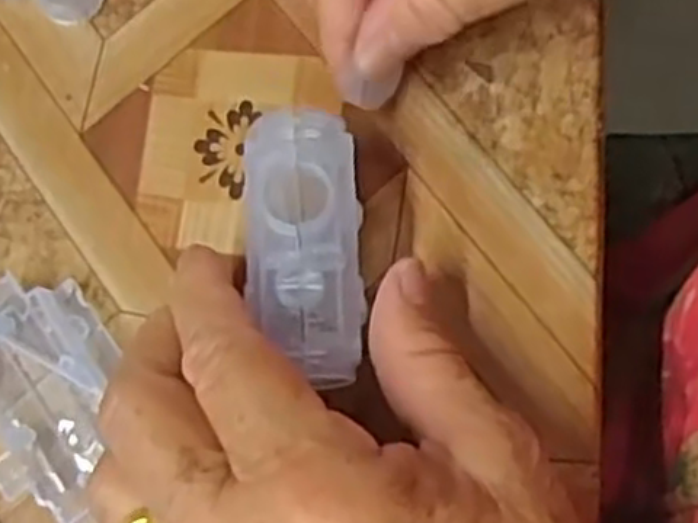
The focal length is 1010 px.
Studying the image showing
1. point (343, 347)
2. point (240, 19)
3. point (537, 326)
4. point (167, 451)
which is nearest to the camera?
point (167, 451)

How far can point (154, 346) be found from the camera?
0.793 ft

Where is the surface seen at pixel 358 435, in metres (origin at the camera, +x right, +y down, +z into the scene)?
(0.002, 0.037, 0.214)

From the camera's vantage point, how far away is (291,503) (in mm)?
200

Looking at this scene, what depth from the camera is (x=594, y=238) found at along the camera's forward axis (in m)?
0.286

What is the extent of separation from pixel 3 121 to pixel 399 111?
0.394 ft

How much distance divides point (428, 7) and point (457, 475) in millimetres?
117

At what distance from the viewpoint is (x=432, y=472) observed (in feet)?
0.721

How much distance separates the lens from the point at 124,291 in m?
0.288

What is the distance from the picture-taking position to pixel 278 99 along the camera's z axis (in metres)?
0.303

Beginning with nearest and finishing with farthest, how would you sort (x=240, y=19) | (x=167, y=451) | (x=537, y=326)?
1. (x=167, y=451)
2. (x=537, y=326)
3. (x=240, y=19)

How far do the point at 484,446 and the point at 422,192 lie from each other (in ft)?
0.294

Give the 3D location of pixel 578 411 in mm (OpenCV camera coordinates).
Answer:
(61, 40, 275)

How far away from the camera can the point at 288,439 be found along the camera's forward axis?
20.9cm

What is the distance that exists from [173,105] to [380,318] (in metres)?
0.099

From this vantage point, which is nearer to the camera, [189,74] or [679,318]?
[189,74]

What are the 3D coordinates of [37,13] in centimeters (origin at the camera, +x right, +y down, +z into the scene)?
(-9.8, -7.8, 31.1)

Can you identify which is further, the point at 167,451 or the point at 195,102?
the point at 195,102

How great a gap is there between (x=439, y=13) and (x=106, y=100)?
10.8 centimetres

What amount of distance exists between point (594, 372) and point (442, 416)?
0.202 feet

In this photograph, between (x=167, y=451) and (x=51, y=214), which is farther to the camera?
(x=51, y=214)

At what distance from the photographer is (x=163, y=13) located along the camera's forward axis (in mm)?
312

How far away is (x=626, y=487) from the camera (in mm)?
363
